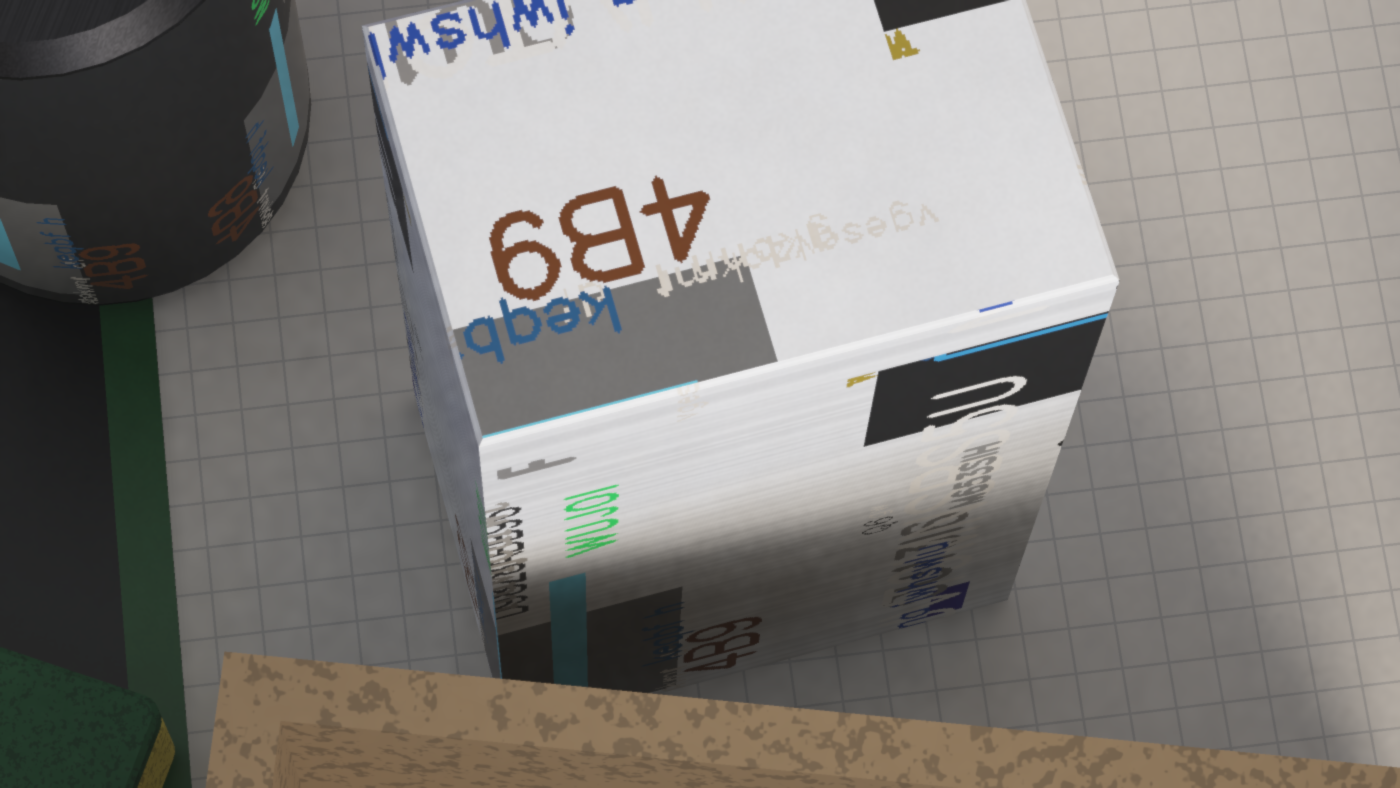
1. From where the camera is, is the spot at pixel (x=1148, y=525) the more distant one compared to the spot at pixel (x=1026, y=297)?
yes
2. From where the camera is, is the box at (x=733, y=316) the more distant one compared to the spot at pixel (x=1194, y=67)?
no
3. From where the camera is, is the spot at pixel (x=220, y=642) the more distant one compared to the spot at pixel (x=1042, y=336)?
yes
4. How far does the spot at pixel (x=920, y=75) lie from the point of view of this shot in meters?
I'd estimate 0.55 m.
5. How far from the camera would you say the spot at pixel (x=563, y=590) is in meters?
Roughly 0.61 m.
